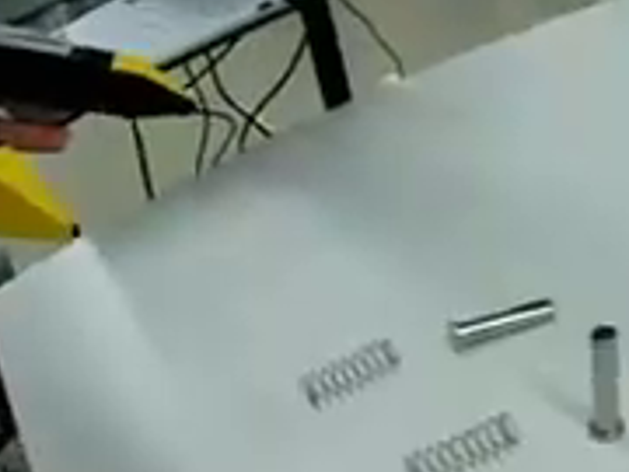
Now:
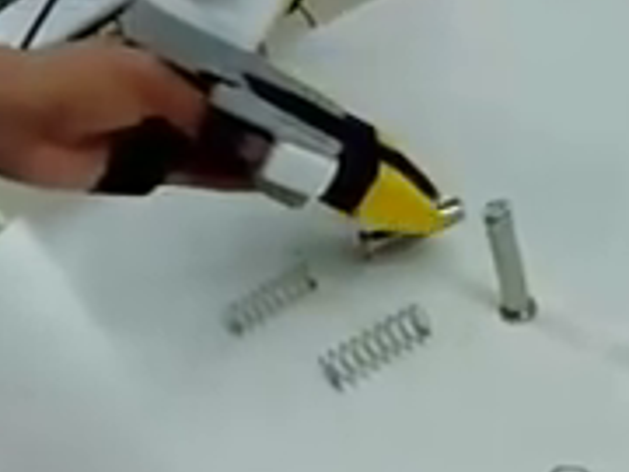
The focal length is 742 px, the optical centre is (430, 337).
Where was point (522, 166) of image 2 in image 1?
[613, 266]
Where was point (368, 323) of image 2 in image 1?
[458, 427]
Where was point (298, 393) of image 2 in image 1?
out of view
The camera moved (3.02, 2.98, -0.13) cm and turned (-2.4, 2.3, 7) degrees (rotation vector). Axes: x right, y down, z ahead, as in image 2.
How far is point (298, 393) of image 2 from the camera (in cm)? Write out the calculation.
Same point in image 1: out of view, so can't triangulate
Depth: about 33.6 cm
